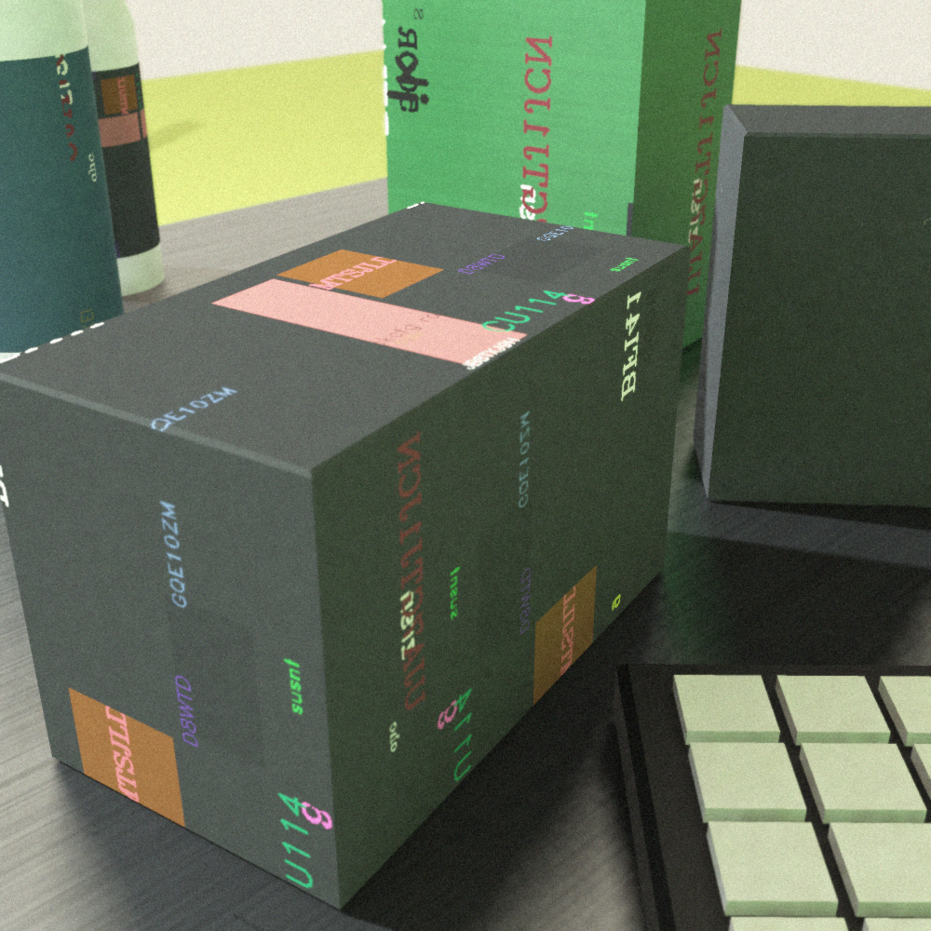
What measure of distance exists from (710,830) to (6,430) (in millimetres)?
128

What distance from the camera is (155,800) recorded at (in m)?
0.212

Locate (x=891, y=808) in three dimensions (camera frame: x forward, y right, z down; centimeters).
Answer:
(19.1, 6.8, 5.4)

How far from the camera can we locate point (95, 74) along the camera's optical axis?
0.432 metres

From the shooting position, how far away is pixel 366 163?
11.990ft

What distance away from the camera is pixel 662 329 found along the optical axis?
249 millimetres

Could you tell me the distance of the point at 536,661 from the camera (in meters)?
0.236

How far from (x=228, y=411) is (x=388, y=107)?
256 millimetres

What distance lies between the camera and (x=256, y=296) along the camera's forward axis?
22.2 centimetres

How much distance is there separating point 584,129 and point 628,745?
212 millimetres

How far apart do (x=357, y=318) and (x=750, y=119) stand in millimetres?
130

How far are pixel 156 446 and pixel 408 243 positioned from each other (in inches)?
3.79

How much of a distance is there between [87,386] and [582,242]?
0.113 m

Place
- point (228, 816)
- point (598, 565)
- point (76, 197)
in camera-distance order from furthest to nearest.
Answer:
1. point (76, 197)
2. point (598, 565)
3. point (228, 816)

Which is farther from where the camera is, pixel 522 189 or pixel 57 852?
pixel 522 189

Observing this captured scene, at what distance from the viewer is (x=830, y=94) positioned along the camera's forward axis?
15.490ft

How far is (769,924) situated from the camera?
17.0 cm

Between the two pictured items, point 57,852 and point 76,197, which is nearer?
point 57,852

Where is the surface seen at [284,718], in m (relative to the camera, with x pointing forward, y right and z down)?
(0.182, -0.027, 0.038)

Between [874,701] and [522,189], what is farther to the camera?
[522,189]

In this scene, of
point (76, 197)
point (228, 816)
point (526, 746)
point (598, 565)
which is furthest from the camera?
point (76, 197)

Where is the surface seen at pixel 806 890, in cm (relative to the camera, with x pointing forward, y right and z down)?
(17.6, 5.0, 6.2)

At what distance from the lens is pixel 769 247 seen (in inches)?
11.27
